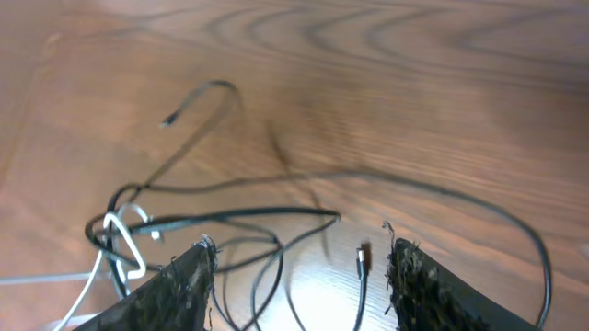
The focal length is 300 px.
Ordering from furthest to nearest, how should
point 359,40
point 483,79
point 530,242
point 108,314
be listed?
point 359,40 > point 483,79 > point 530,242 > point 108,314

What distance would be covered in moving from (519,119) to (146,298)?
37.3 centimetres

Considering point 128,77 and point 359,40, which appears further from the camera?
point 128,77

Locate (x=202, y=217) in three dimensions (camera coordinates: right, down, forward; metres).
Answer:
(-0.138, 0.082, 0.458)

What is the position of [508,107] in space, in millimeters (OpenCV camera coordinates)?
(233, -61, 319)

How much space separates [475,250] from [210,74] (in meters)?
0.455

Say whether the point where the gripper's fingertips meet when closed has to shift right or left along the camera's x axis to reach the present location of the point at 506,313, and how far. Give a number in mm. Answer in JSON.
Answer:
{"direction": "right", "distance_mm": 44}

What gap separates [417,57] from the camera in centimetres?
36.9

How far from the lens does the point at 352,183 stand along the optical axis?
1.220 ft

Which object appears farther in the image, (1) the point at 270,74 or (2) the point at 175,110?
(2) the point at 175,110

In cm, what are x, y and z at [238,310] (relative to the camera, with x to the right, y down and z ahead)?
(-7.2, 19.8, 40.3)

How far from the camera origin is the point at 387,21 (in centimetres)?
39.4

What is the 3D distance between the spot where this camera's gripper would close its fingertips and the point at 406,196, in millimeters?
282

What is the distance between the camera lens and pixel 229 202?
0.442 m

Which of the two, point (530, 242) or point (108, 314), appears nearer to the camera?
point (108, 314)

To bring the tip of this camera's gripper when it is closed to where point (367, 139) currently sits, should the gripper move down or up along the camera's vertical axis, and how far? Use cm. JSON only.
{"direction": "up", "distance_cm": 6.6}

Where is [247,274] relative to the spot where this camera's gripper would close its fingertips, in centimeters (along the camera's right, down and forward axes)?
(-6.1, 11.6, 31.3)

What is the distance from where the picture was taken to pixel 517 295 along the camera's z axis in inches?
11.23

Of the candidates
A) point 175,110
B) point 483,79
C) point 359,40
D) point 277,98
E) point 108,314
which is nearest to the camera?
point 108,314

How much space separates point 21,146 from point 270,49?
0.691 meters

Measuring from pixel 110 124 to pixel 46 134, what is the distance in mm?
228

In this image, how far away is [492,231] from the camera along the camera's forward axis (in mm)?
303

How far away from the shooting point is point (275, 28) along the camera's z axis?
469 mm

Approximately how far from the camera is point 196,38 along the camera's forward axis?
0.539 meters

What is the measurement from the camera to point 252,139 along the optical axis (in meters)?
0.447

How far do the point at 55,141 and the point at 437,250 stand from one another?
2.572ft

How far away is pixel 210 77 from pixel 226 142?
0.417ft
